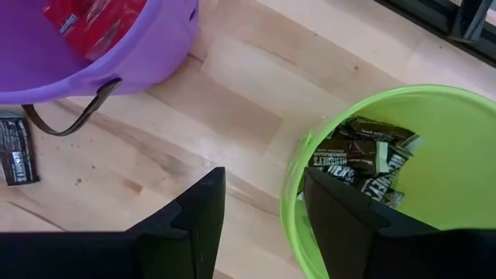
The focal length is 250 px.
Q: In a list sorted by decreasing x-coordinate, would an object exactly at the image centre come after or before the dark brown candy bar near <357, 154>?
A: After
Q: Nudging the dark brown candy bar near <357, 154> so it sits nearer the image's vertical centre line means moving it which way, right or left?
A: Left
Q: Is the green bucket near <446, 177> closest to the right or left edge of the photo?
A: Right
